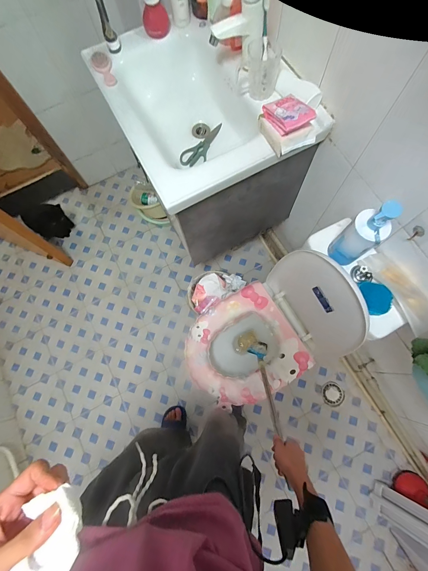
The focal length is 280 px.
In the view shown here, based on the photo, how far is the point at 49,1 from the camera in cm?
100.5

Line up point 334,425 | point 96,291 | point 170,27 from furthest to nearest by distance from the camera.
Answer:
point 96,291 > point 334,425 > point 170,27

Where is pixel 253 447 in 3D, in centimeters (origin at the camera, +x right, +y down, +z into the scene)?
(18.9, 76.8, 130.2)

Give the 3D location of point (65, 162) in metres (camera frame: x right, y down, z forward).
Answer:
(-0.838, -0.696, 1.557)

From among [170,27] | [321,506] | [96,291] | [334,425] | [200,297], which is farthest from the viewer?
[96,291]

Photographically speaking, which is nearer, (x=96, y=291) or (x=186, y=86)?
(x=186, y=86)

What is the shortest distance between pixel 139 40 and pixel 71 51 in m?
0.55

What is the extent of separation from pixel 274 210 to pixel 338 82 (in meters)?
0.48

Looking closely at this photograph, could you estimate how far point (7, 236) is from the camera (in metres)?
1.68

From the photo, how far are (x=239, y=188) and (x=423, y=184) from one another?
0.43 metres

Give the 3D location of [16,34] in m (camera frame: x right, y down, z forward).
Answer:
(-0.748, -0.950, 1.043)

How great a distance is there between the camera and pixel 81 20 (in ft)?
3.56

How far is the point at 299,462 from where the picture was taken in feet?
1.76

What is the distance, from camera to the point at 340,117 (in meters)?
0.69

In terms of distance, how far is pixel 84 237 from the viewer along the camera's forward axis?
1661mm

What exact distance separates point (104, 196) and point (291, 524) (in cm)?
180.1

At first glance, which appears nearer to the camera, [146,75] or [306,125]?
[306,125]

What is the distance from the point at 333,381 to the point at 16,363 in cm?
165.1

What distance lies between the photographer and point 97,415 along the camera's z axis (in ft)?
4.56

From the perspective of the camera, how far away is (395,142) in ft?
1.94

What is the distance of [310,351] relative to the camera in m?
1.01

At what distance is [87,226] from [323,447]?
1761 millimetres

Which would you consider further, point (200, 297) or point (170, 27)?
point (200, 297)
